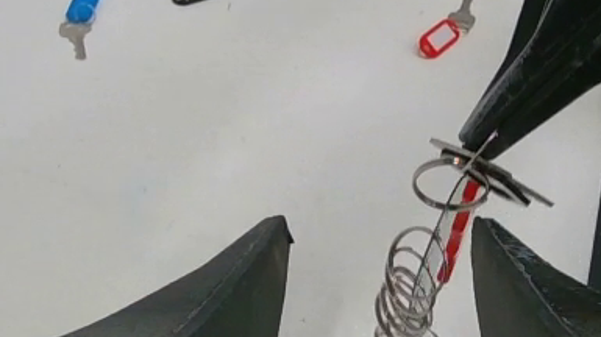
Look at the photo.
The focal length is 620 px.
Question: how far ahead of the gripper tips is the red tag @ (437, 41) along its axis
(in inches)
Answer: 13.0 in

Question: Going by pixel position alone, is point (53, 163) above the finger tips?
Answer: Yes

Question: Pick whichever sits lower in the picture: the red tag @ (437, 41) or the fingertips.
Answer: The fingertips

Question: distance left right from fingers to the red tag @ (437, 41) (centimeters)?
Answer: Right: 4.7 cm

